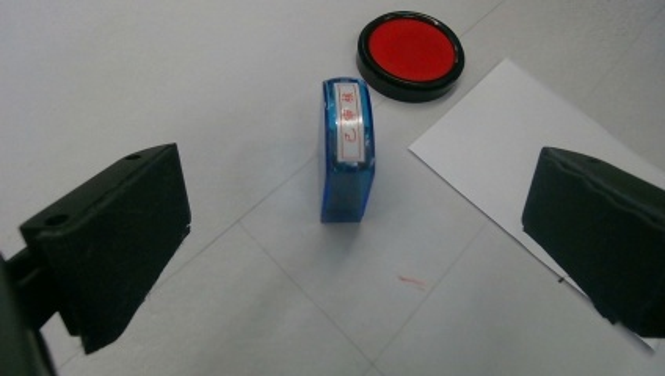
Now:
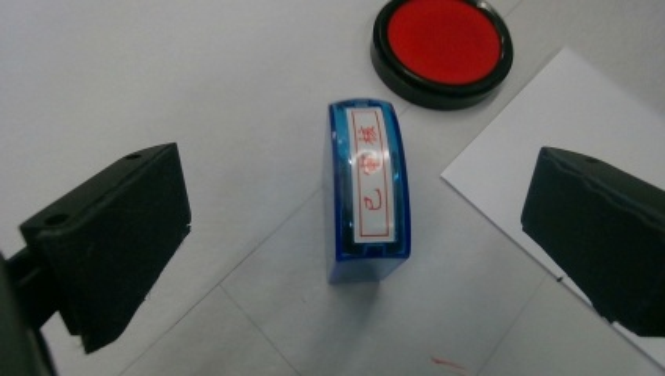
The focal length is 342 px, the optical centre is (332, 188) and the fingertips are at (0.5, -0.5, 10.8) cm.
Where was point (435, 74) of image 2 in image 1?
[404, 73]
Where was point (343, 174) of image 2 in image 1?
[331, 130]
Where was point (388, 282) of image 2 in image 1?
[366, 223]
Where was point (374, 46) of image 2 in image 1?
[358, 54]
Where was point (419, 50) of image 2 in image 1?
[392, 56]
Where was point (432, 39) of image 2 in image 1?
[402, 49]
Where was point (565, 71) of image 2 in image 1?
[507, 75]
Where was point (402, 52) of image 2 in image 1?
[379, 58]
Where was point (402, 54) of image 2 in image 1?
[379, 59]
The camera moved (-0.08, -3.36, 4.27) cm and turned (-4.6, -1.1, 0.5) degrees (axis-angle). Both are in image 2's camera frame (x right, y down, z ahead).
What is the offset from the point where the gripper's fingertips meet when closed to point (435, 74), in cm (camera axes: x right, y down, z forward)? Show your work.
Same point in image 1: (404, 73)
Lens distortion: small
With the camera's turn undone = (404, 73) rotated by (4.6, 1.1, -0.5) degrees = (412, 40)
Parallax in y = 40 - 74 = -34 px
Pixels from centre = 40 - 188 = -148 px
Depth = (focal length * move down - pixels from centre * move ahead) / parallax = (342 * (-3.36) - (-148) * 4.27) / (-34) = (-1149.12 - (-631.96)) / (-34) = -517.16 / (-34) = 15.2 cm
Right of the camera = (x - centre x) * depth / focal length = (435 - 332) * 15.2 / 342 = 4.6 cm
Down from the camera = (y - centre y) * depth / focal length = (74 - 188) * 15.2 / 342 = -5.1 cm
Offset = (right, down, depth) - fingertips = (4.6, -5.1, 15.2) - (0.5, -0.5, 10.8) = (4.1, -4.6, 4.4) cm
Between the fingers? no
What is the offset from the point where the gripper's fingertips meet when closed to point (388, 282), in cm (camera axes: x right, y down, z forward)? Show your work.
Same point in image 1: (366, 223)
Lens distortion: small
With the camera's turn undone = (366, 223) rotated by (4.6, 1.1, -0.5) degrees = (373, 195)
Parallax in y = 195 - 282 = -87 px
Pixels from centre = 195 - 188 = 7 px
Depth = (focal length * move down - pixels from centre * move ahead) / parallax = (342 * (-3.36) - 7 * 4.27) / (-87) = (-1149.12 - 29.89) / (-87) = -1179.01 / (-87) = 13.6 cm
Right of the camera = (x - centre x) * depth / focal length = (388 - 332) * 13.6 / 342 = 2.2 cm
Down from the camera = (y - centre y) * depth / focal length = (282 - 188) * 13.6 / 342 = 3.7 cm
Offset = (right, down, depth) - fingertips = (2.2, 3.7, 13.6) - (0.5, -0.5, 10.8) = (1.7, 4.2, 2.8) cm
Between the fingers? no
